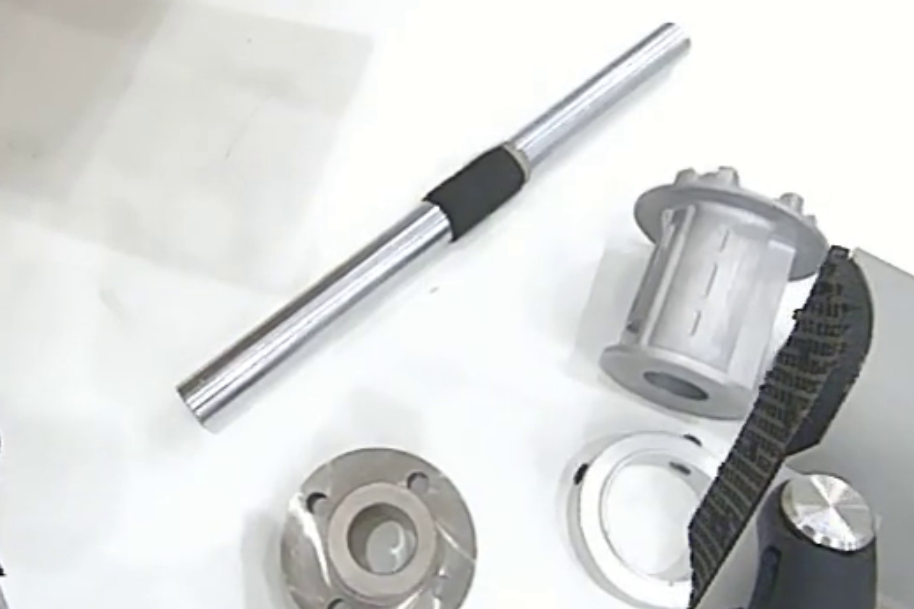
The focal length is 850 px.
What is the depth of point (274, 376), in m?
0.262
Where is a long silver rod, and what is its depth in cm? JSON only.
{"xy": [422, 228], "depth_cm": 27.7}
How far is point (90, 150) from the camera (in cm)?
30.1
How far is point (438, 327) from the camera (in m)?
0.278
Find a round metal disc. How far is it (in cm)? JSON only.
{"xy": [374, 546], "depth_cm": 24.1}
